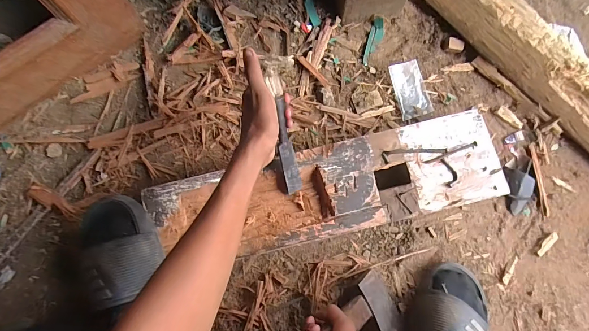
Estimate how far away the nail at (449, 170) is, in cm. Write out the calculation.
Endpoints: (444, 159), (449, 187)
True span ≈ 4.4 cm
Span in the image = √((449 - 444)² + (187 - 159)²) = 28 px
Focal length ≈ 330 px
Depth = focal length × true span / span in the image = 330 × 4.4 / 28 = 51.9 cm
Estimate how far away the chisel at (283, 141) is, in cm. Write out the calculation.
Endpoints: (271, 74), (294, 193)
True span ≈ 17.1 cm
Span in the image = √((294 - 271)² + (193 - 74)²) = 121 px
Depth = focal length × true span / span in the image = 330 × 17.1 / 121 = 46.6 cm
